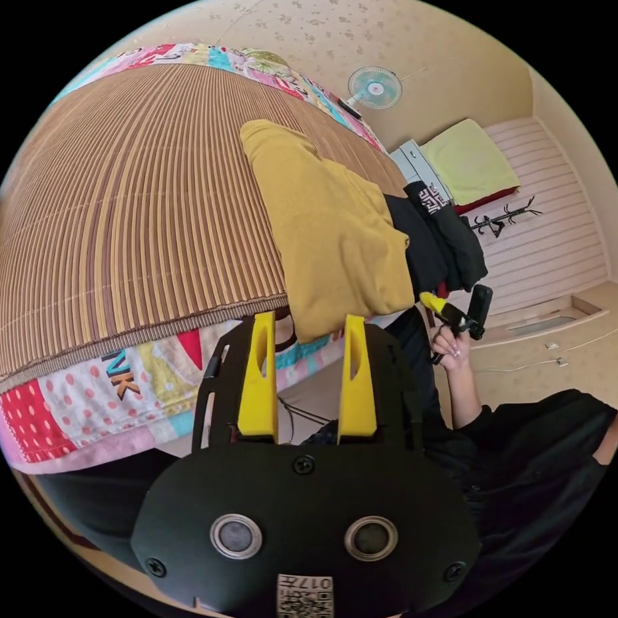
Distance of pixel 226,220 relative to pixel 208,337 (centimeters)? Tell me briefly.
Pixel 208,337 and pixel 226,220 are 15.0 cm apart.
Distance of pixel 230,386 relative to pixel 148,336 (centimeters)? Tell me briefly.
Pixel 148,336 and pixel 230,386 are 13.5 cm apart.
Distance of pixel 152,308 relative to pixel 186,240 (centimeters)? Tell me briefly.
Pixel 186,240 and pixel 152,308 are 8.4 cm apart.
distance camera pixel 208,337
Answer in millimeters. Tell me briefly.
Looking through the camera, pixel 208,337 is about 183 mm away.
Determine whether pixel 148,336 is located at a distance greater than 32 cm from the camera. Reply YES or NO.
NO
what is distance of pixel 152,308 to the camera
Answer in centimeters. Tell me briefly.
In camera coordinates, pixel 152,308 has a depth of 14.6 cm.
